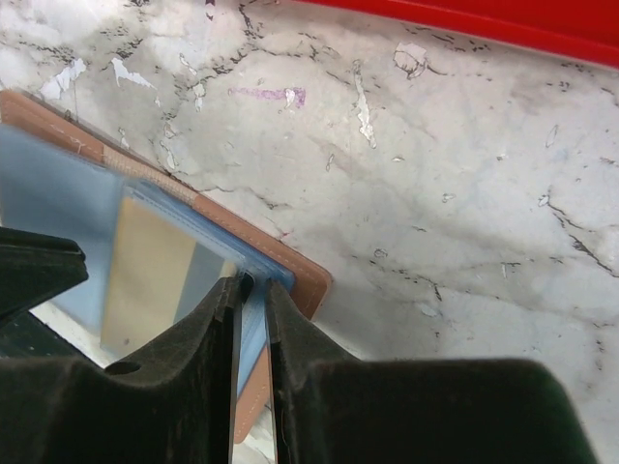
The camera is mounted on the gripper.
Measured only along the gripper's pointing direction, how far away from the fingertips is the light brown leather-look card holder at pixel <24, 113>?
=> approx. 7.6 centimetres
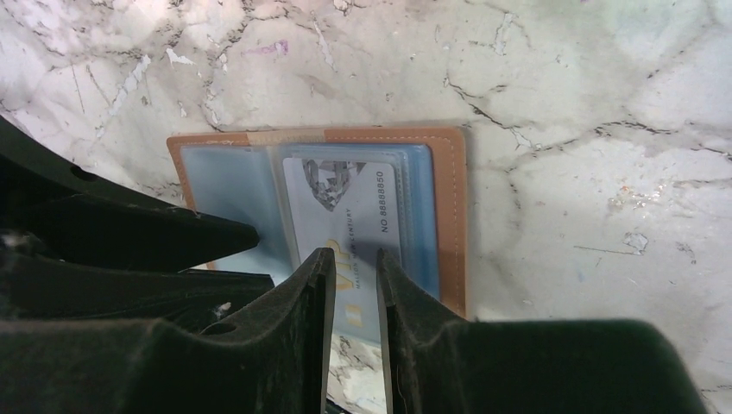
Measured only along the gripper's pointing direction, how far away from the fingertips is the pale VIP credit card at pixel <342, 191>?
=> approx. 2.3 centimetres
